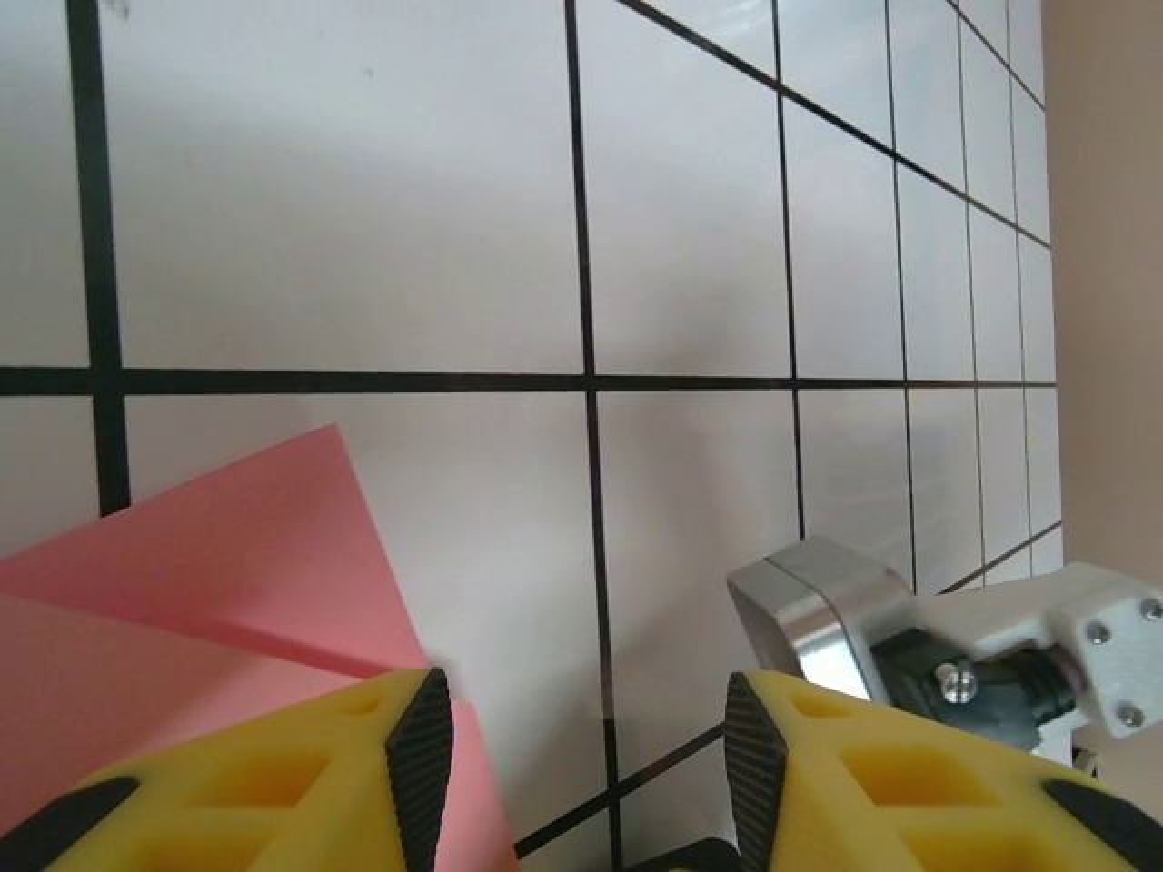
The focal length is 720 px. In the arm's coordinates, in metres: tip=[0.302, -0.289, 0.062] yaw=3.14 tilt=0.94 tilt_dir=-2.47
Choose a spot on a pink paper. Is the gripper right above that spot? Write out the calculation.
Pink paper: pixel (260, 554)
Spot straight below the gripper: (373, 642)
Gap right in the image ≈ -0.021 m
Gap up in the image ≈ 0.017 m
Image right, in the arm's axes = (cos(yaw), sin(yaw)) = (cos(3.14), sin(3.14)) = (-1.000, 0.002)
Image up, in the arm's axes = (-sin(yaw), cos(yaw)) = (-0.002, -1.000)
Move = gap right × image right + gap up × image up = -0.021 × (-1.000, 0.002) + 0.017 × (-0.002, -1.000) = (0.021, -0.017) m
New position = tip + move = (0.302, -0.289) + (0.021, -0.017) = (0.323, -0.306) m
Length of the move = √(0.021² + (-0.017)²) = 0.027 m
Lined up (within 0.02 m)? 0.027 ≥ 0.02, so no
